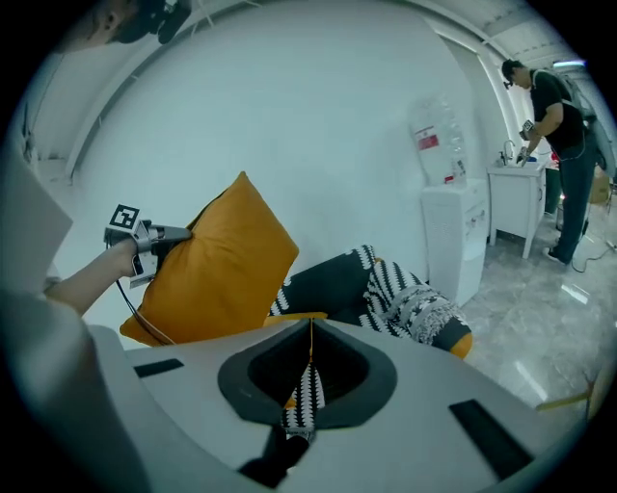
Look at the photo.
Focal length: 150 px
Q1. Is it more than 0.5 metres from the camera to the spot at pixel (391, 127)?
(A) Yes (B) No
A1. (A) Yes

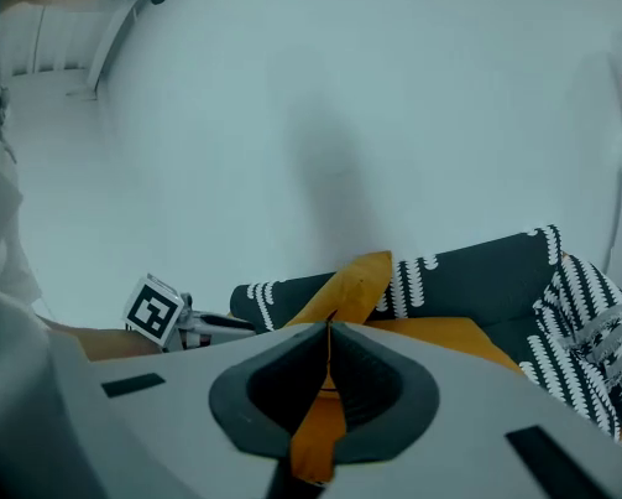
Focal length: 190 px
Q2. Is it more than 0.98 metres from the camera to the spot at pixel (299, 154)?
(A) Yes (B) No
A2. (B) No

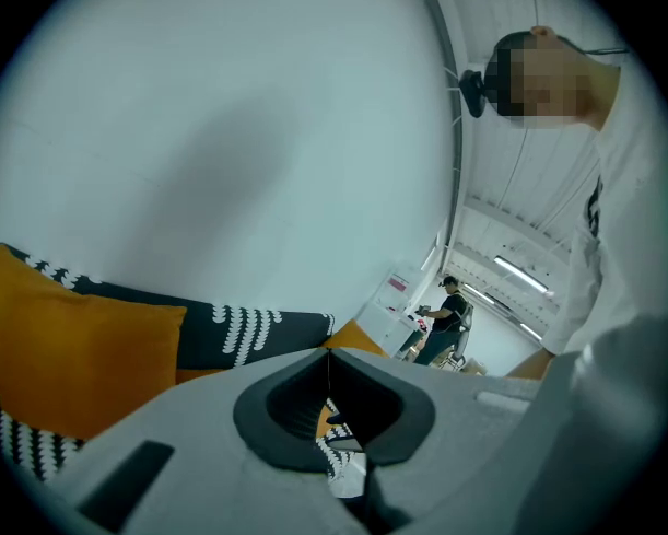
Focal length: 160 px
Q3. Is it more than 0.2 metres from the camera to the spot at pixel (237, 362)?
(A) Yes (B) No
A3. (A) Yes

